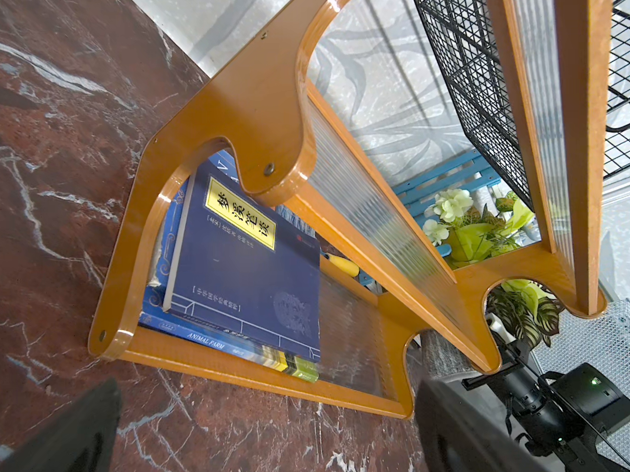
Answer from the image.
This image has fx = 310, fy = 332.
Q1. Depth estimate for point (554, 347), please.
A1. approximately 761 mm

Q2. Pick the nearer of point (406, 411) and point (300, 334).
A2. point (300, 334)

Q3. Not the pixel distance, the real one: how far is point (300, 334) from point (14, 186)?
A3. approximately 256 mm

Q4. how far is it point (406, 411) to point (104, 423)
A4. approximately 523 mm

